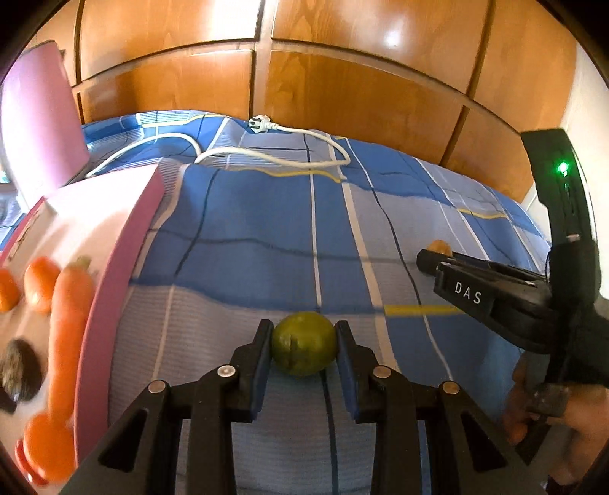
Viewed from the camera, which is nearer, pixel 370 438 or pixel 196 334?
pixel 370 438

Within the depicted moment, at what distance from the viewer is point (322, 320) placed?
0.349ft

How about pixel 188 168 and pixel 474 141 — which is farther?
pixel 474 141

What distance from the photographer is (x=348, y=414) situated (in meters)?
0.10

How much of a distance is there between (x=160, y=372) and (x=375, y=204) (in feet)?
0.75

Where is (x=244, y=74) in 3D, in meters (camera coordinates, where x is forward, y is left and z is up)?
(0.266, 0.089, 0.295)

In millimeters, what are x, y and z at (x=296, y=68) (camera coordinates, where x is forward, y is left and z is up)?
(265, 8, 301)

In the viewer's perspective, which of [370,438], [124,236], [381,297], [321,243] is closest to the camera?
[370,438]

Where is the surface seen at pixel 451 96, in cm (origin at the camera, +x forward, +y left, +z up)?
(27.7, -27.5, 31.0)

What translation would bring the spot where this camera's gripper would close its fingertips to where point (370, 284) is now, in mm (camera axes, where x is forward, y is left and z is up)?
(30, -49, 21)

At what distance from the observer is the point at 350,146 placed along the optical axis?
1.044 ft

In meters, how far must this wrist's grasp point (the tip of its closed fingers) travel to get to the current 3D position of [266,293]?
0.03

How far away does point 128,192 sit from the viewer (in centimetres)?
14.5

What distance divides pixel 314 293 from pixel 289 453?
0.10 metres

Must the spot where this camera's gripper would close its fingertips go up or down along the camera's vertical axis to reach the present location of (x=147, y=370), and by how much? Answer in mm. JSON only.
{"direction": "down", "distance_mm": 21}

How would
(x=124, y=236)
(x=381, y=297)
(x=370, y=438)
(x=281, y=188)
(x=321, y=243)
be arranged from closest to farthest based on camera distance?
(x=370, y=438)
(x=124, y=236)
(x=381, y=297)
(x=321, y=243)
(x=281, y=188)

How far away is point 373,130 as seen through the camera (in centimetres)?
34.8

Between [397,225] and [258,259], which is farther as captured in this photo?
[397,225]

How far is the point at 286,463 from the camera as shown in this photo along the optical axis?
0.08 m

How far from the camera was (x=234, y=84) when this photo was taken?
276 millimetres

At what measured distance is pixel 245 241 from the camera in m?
0.17

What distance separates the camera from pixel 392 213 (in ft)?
0.72

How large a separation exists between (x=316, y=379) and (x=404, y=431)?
0.07 meters

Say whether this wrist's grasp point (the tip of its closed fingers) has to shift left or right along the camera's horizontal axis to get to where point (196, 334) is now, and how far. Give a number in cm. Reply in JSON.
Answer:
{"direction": "left", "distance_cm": 5.8}

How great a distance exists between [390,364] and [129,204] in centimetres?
20.9

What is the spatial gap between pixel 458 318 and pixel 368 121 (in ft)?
1.12

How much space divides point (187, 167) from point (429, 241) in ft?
0.81
